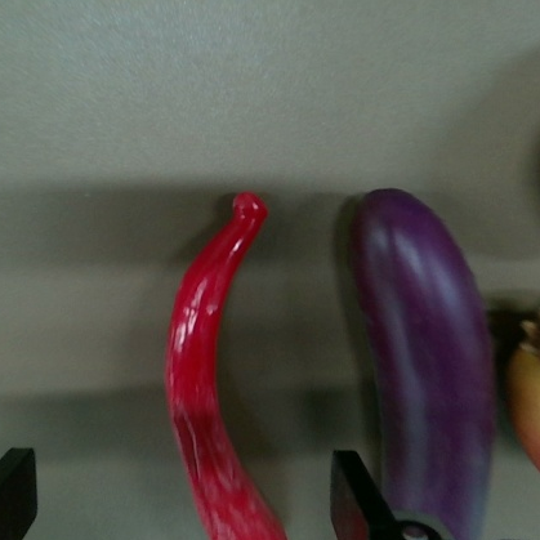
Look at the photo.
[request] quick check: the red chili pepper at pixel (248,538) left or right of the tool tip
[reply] Right
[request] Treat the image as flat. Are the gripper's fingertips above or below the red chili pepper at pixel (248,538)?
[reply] Above
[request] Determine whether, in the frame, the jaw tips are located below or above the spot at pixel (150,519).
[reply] Above
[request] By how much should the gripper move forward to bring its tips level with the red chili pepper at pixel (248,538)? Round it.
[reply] About 2 cm
